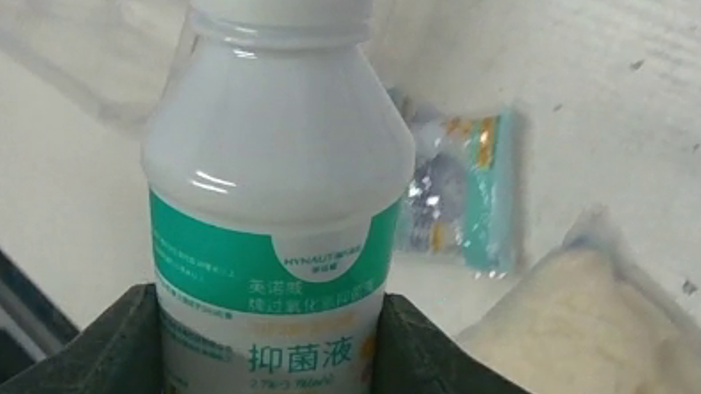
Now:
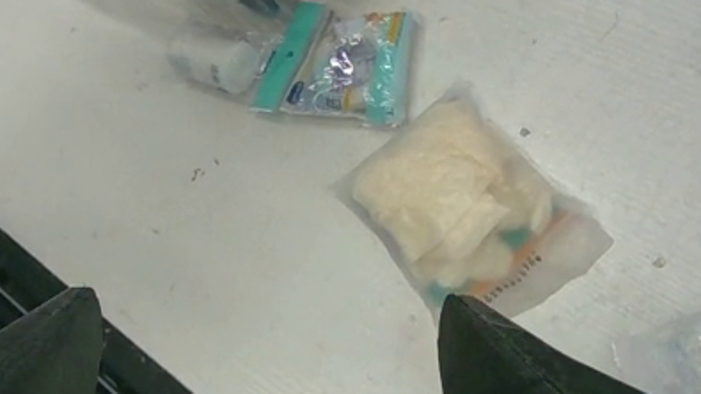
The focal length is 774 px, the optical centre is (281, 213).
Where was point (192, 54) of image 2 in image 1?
hidden
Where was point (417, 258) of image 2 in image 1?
out of view
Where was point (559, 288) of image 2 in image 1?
out of view
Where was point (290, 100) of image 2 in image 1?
hidden
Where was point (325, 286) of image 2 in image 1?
out of view
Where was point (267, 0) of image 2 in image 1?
hidden
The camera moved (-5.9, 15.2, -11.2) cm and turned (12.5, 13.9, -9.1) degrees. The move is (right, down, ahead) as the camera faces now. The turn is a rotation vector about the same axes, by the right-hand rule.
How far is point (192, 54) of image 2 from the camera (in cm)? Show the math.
In image 1: hidden, so can't triangulate
Estimated depth ~ 47.6 cm
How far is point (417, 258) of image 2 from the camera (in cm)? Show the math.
In image 1: out of view, so can't triangulate
Estimated depth ~ 39.7 cm
